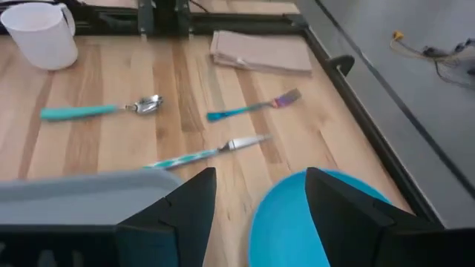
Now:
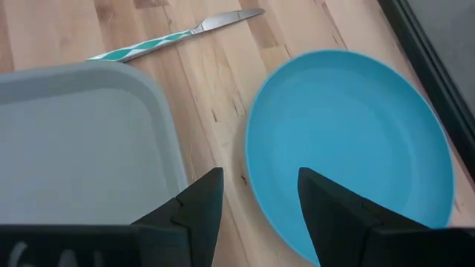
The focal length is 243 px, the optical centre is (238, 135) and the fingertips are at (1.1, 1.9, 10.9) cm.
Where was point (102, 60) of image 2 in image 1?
[153, 168]
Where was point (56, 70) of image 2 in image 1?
[124, 173]
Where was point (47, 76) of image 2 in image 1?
[116, 176]
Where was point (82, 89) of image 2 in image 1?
[136, 187]
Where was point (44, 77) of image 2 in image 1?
[114, 177]
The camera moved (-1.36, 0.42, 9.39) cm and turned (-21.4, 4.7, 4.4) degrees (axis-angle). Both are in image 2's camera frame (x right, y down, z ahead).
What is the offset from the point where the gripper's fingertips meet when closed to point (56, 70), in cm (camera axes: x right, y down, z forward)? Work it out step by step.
Match in image 1: (124, 173)
Lens distortion: small
With the camera's turn undone = (124, 173) rotated by (21.4, -4.7, -4.4) degrees = (98, 91)
Disparity in x = 98 - 56 = 42 px
Pixels from centre = 98 - 238 = -140 px
Depth = (focal length × move right - pixels from centre × move ahead) / disparity = (243 × (-1.36) - (-140) × 9.39) / 42 = (-330.48 - (-1314.6)) / 42 = 984.12 / 42 = 23.4 cm
Right of the camera ≈ -17.8 cm
Down from the camera ≈ -6.3 cm
From the fingertips = (right, down, depth) - fingertips = (-17.8, -6.3, 23.4) - (1.1, 1.9, 10.9) = (-18.9, -8.2, 12.5) cm
Between the fingers? no
